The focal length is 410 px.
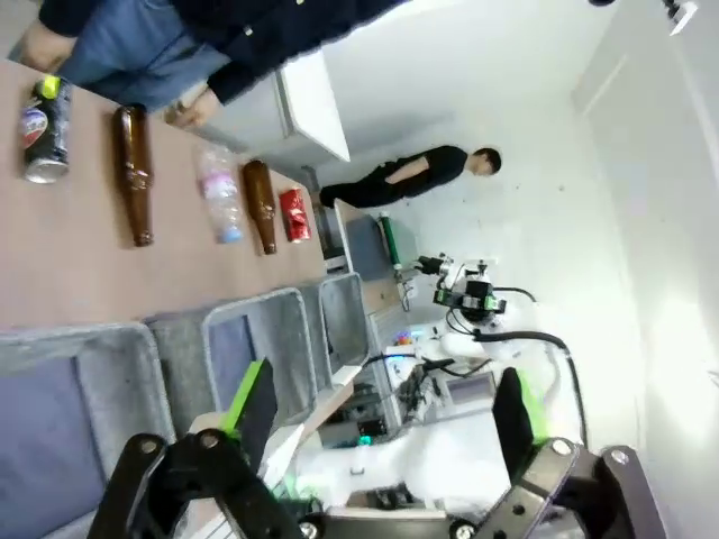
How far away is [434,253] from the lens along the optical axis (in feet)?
11.279

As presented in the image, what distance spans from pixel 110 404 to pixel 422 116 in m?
3.247

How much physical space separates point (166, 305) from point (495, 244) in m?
3.098

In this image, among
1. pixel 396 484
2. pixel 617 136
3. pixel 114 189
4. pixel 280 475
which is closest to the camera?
pixel 114 189

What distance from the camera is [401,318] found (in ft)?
8.755

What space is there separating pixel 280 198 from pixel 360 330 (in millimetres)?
386

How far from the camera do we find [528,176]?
3.138 meters

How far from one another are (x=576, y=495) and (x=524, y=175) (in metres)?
3.447

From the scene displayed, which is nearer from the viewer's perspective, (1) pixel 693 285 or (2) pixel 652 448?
(1) pixel 693 285

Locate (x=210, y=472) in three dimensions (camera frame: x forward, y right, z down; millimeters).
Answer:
(90, -38, 50)

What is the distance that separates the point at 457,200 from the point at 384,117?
92.5cm

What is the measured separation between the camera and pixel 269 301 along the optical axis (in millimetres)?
694

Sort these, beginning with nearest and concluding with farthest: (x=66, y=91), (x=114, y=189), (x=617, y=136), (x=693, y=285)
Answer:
(x=66, y=91) < (x=114, y=189) < (x=693, y=285) < (x=617, y=136)

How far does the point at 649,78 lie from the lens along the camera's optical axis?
5.592 feet

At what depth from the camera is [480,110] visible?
3149 mm

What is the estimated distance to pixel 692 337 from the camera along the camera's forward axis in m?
1.943

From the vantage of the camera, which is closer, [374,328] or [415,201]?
[374,328]

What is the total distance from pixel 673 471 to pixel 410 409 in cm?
230.9

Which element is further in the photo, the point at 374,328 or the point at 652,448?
the point at 652,448

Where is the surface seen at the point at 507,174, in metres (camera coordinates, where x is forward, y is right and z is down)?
(3.195, 1.235, -0.845)

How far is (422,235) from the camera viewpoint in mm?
3462

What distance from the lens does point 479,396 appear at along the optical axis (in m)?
2.550

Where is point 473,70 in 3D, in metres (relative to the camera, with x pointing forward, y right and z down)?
(2.466, 0.776, -1.400)
